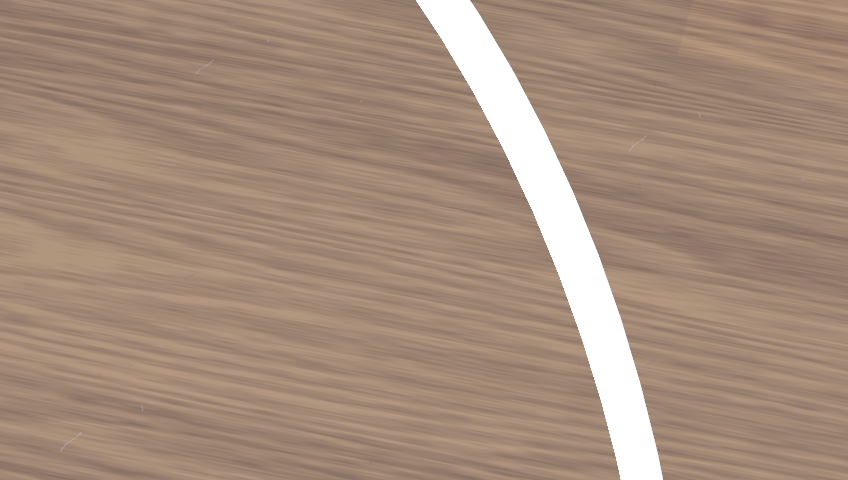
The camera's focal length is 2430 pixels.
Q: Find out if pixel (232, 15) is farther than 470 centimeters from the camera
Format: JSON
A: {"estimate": false}
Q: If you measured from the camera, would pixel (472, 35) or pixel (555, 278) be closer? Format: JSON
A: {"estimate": "pixel (472, 35)"}
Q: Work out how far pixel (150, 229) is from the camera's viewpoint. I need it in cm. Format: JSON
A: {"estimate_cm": 191}
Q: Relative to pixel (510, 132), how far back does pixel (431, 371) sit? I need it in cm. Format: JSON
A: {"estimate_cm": 132}
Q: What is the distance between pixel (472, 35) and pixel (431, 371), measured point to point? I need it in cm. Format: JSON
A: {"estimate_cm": 133}
